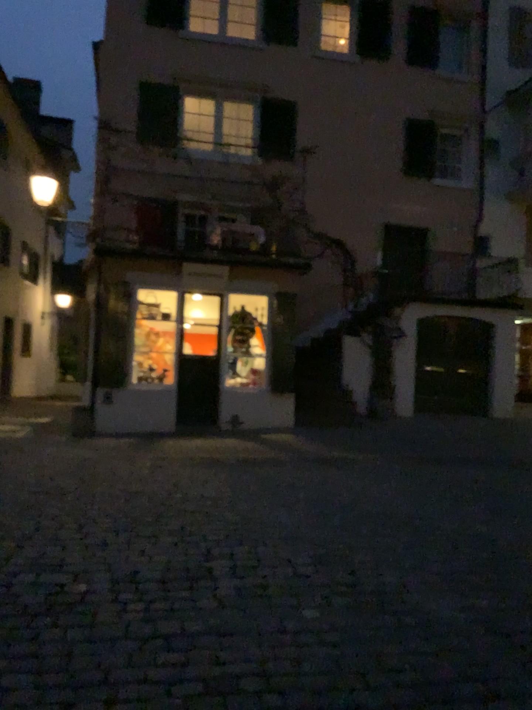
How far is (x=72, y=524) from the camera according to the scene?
14.4 ft

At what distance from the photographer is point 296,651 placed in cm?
261

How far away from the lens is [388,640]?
2.73 m

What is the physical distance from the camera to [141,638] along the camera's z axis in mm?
2682

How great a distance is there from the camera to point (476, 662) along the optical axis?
256 cm

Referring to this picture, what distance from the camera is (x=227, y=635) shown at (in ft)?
8.98

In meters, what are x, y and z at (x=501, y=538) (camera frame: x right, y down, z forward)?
(1.69, 1.36, 4.26)

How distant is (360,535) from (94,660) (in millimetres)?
2222

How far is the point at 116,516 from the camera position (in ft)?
15.2

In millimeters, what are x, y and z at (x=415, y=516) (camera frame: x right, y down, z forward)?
(1197, 1338, 4730)

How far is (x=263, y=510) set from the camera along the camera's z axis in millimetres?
4828

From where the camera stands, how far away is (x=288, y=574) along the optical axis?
3486mm

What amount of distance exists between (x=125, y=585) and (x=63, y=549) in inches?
31.4

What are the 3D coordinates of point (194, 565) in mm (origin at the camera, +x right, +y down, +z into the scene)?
(-428, 1317, 3592)
